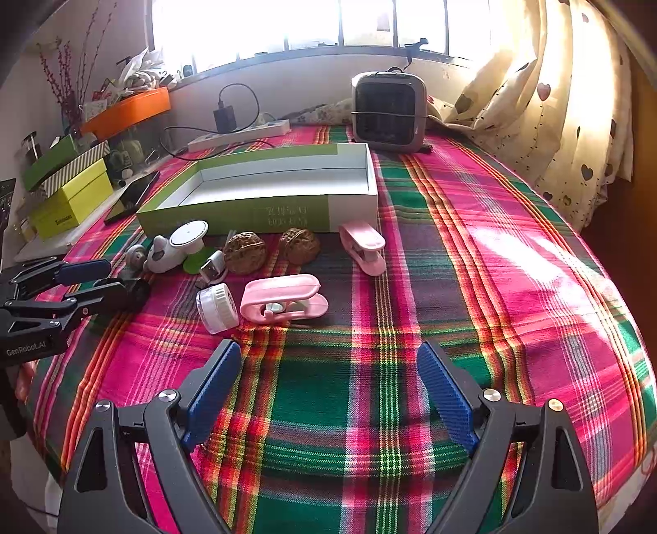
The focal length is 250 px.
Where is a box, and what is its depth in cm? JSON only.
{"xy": [325, 195], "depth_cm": 18.2}
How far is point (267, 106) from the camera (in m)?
0.556
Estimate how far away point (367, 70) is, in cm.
47.5
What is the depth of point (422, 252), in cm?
18.5
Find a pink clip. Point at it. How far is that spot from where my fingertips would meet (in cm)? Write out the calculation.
Where the fingertips would meet: pixel (328, 345), depth ≈ 12.9 cm
Pink clip: pixel (277, 299), depth ≈ 13.4 cm
Ahead = object depth - fingertip depth = 13.4 - 12.9 = 0.5 cm
Right of the fingertips ≈ -2.7 cm
Down from the fingertips ≈ -2.4 cm
Distance = √(ahead² + right² + down²) = √(0.5² + (-2.7)² + (-2.4)²) = 3.6 cm
